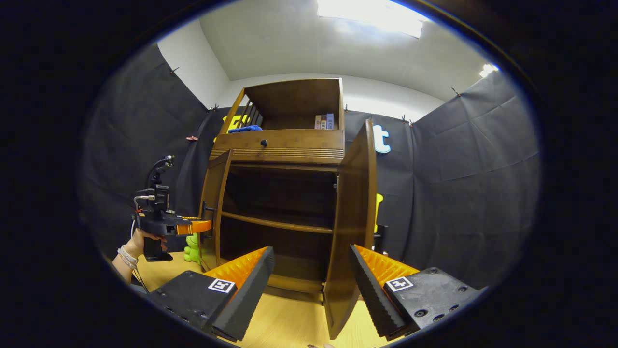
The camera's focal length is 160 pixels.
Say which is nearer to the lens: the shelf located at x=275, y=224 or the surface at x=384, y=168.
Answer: the shelf located at x=275, y=224
